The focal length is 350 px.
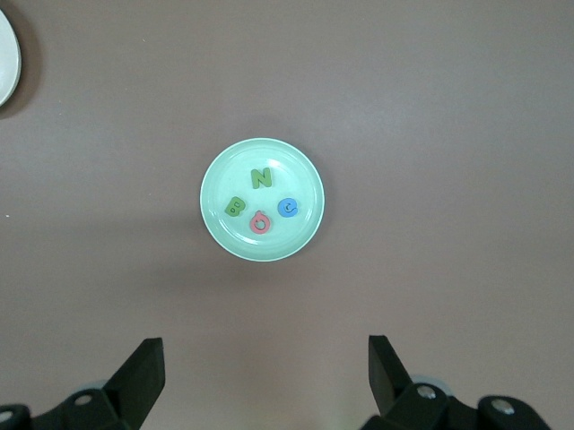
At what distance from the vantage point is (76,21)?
21.34 inches

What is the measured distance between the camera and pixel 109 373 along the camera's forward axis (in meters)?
0.632

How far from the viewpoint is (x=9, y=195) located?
58.8 cm

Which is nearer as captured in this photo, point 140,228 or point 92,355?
point 140,228

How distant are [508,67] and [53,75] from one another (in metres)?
0.724

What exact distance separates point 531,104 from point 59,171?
776 millimetres

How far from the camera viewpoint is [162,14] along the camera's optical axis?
1.762 ft

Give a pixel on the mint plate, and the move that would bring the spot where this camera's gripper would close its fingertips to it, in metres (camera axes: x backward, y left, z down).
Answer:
[216, 225], offset (-0.403, 0.107, -0.045)

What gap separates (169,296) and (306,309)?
24.0 cm

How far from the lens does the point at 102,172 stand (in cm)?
57.7

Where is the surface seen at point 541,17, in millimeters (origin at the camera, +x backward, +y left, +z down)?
(-523, -383, -302)

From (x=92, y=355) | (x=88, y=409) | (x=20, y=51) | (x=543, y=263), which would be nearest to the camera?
(x=88, y=409)

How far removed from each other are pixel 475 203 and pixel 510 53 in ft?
0.779

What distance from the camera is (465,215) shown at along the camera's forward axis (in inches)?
22.52

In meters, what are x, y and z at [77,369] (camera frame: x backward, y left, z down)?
(-0.633, 0.390, 0.283)

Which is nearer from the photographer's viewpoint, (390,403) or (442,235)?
(390,403)

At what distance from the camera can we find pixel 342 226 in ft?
1.905

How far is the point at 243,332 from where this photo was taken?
614 mm
